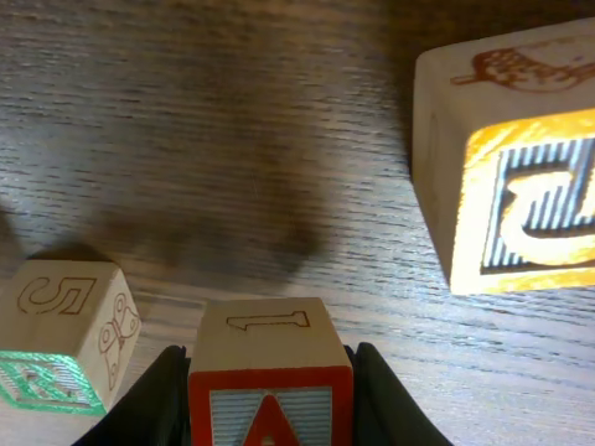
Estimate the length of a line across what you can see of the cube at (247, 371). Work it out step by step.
Physical size ~ 2.9 cm
Edge pixels: (190, 371), (352, 371)
Apparent size = 352 - 190 = 162 px
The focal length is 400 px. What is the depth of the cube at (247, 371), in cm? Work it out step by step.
Distance from the camera = focal length * physical size / apparent size = 400 * 2.9 / 162 = 7.2 cm
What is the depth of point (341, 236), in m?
0.10
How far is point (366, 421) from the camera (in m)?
0.07
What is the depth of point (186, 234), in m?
0.10
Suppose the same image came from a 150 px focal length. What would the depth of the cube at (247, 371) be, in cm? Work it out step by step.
Distance from the camera = focal length * physical size / apparent size = 150 * 2.9 / 162 = 2.7 cm
